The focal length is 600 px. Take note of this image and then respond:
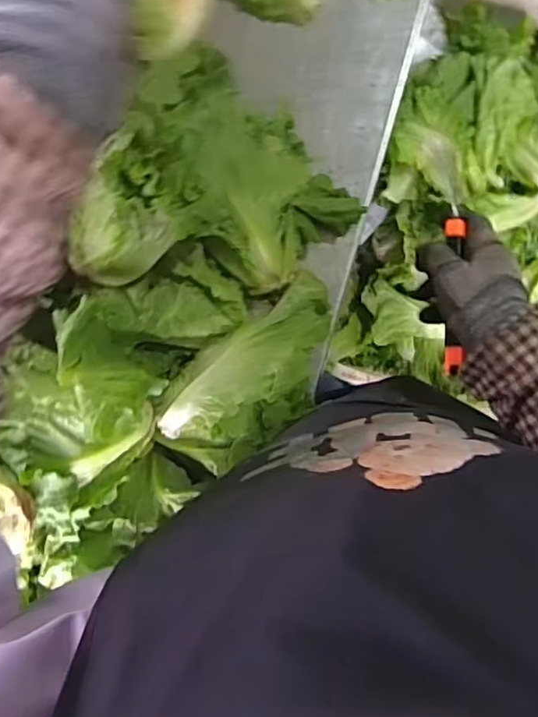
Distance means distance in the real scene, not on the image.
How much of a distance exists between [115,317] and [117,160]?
0.134m

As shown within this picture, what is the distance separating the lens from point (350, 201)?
1.732 feet

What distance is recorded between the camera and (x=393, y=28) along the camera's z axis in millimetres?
545

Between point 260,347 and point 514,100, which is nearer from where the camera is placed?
point 260,347

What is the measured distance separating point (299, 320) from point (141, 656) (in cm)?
32.6

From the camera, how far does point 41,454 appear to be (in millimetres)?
433

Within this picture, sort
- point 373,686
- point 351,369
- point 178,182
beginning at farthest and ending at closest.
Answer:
point 351,369 → point 178,182 → point 373,686

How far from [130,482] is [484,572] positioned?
1.186ft

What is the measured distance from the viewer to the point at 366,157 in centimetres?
55.4

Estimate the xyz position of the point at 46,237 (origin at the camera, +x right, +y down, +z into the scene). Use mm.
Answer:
(-98, -53, 262)

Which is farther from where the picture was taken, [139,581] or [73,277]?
[73,277]

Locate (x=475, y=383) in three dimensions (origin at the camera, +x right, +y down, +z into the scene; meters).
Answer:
(0.147, 0.018, 0.432)

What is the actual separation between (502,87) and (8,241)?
747 millimetres

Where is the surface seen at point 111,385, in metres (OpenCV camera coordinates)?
(-0.115, 0.020, 0.431)

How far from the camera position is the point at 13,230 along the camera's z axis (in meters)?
0.251

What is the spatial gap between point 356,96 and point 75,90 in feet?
1.160

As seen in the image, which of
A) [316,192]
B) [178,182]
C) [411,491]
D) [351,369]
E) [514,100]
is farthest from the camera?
[351,369]

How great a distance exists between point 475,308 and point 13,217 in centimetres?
30.7

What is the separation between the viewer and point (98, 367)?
44.7cm

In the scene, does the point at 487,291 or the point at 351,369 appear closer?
the point at 487,291

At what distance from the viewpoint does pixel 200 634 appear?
0.217m

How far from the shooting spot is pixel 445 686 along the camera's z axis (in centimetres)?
17.9

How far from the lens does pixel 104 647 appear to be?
0.233m
